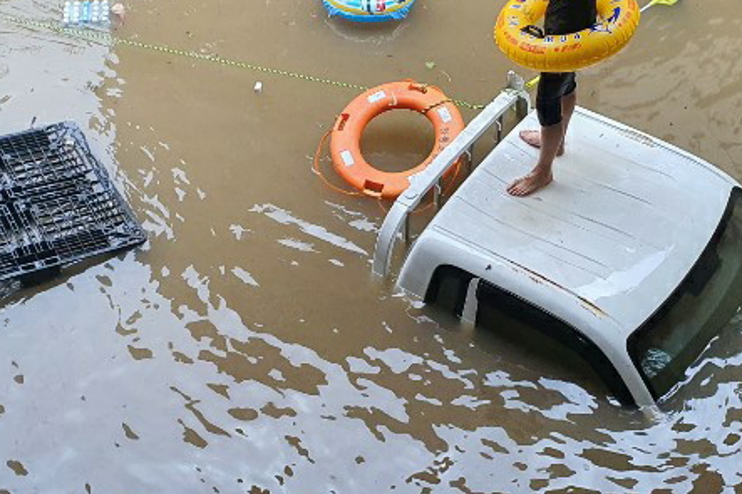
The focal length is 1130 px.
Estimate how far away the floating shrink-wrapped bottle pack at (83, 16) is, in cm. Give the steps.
Edges: (61, 14), (112, 14)
Real size ≈ 37.5 cm
Size in the image = 112 - 61 = 51 px
Depth = focal length · real size / size in the image = 1130 · 37.5 / 51 = 830.9 cm
